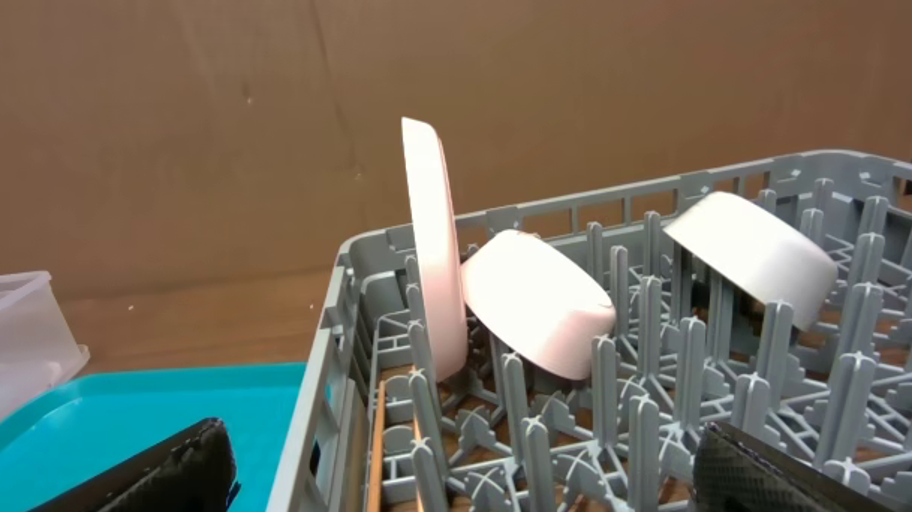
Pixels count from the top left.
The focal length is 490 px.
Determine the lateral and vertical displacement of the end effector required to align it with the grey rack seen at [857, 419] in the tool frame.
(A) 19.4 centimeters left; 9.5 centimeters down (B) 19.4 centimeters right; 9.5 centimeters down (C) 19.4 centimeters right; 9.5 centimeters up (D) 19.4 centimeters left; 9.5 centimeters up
(B) 19.4 centimeters right; 9.5 centimeters down
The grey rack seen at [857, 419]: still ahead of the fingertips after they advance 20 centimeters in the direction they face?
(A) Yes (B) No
(B) No
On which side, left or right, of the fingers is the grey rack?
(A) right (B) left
(A) right
